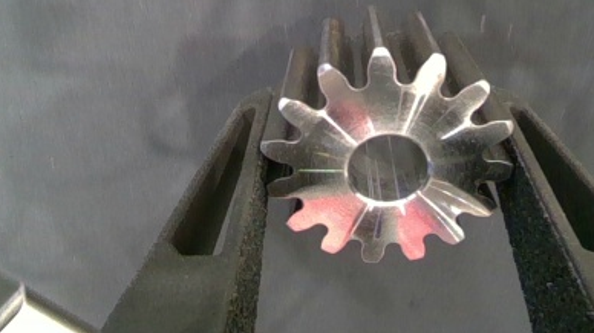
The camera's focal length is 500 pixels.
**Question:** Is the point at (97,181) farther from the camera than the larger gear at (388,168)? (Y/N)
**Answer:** Y

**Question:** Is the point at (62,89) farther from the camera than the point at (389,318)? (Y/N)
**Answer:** N

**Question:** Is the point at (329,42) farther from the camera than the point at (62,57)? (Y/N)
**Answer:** N

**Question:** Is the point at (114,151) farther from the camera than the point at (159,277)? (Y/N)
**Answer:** Y

